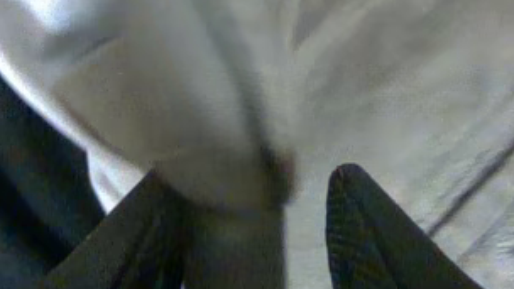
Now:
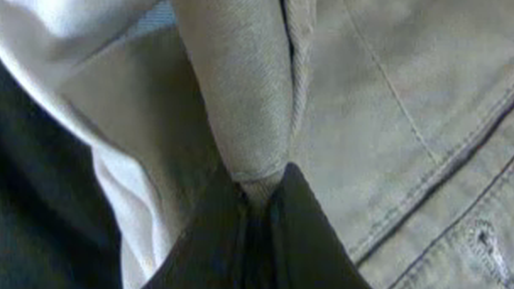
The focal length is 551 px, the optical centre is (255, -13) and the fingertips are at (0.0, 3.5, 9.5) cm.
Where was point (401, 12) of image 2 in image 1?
[422, 7]
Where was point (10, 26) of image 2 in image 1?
out of view
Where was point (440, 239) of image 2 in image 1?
[470, 252]
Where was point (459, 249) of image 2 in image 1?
[491, 263]
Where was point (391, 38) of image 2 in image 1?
[411, 35]
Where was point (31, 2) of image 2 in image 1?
out of view
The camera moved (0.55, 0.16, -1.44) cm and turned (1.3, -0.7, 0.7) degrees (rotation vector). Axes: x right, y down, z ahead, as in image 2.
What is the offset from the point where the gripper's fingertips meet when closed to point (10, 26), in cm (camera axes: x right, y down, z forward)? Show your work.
In image 1: out of view, so can't triangulate
Depth by eye: about 14.2 cm
Right of the camera = (x - centre x) * depth / focal length = (10 - 255) * 14.2 / 551 = -6.3 cm
Down from the camera = (y - centre y) * depth / focal length = (26 - (-13)) * 14.2 / 551 = 1.0 cm
Offset = (right, down, depth) - fingertips = (-6.3, 1.0, 14.2) - (0.0, 3.5, 9.5) = (-6.3, -2.5, 4.7) cm
Between the fingers? no
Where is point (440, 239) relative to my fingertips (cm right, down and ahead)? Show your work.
In image 1: (470, 252)
Lens distortion: small
Without the rotation = (470, 252) rotated by (-1.3, 0.7, -0.7) degrees = (484, 266)
Parallax in x = 484 - 440 = 44 px
Pixels from centre = 484 - 255 = 229 px
Depth = (focal length * move right - pixels from centre * move ahead) / parallax = (551 * 0.55 - 229 * (-1.44)) / 44 = (303.05 - (-329.76)) / 44 = 632.81 / 44 = 14.4 cm
Right of the camera = (x - centre x) * depth / focal length = (440 - 255) * 14.4 / 551 = 4.8 cm
Down from the camera = (y - centre y) * depth / focal length = (239 - (-13)) * 14.4 / 551 = 6.6 cm
Offset = (right, down, depth) - fingertips = (4.8, 6.6, 14.4) - (0.0, 3.5, 9.5) = (4.8, 3.1, 4.9) cm
Between the fingers? no
